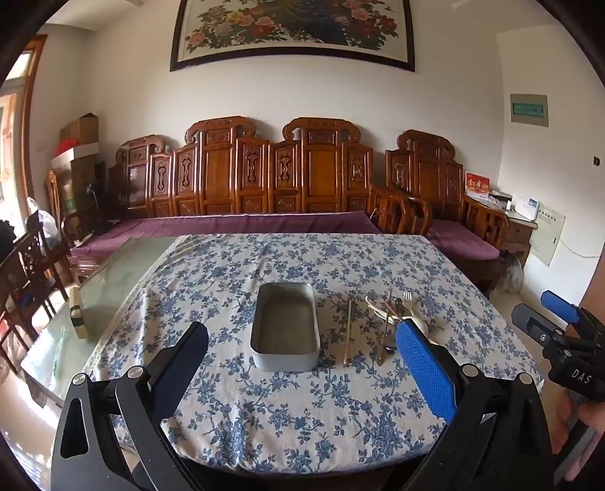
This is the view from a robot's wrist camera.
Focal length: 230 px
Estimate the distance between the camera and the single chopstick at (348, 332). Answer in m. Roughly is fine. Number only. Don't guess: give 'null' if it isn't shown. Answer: 0.5
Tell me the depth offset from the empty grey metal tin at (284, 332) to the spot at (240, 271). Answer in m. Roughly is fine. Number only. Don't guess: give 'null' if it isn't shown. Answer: 0.2
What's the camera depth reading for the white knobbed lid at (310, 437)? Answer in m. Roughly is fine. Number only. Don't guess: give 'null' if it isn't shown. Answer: null
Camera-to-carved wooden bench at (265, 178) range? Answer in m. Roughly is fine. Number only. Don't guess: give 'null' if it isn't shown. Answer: 1.5
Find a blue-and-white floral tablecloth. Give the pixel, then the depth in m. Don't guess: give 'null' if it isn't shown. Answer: (287, 416), 0.3 m
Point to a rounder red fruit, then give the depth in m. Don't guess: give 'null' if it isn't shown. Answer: null
